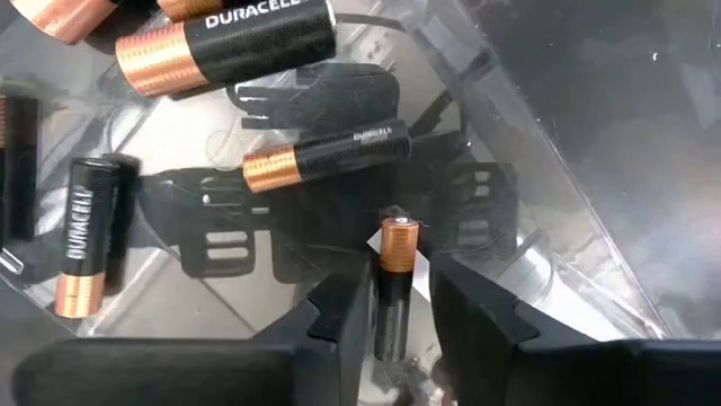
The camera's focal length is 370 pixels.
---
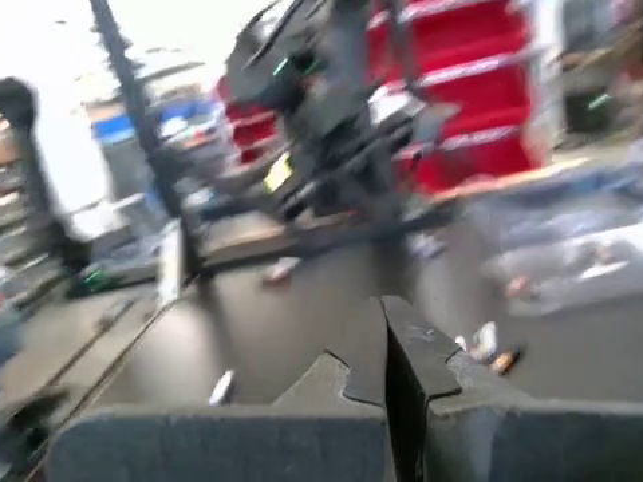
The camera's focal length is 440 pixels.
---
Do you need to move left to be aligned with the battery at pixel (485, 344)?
No.

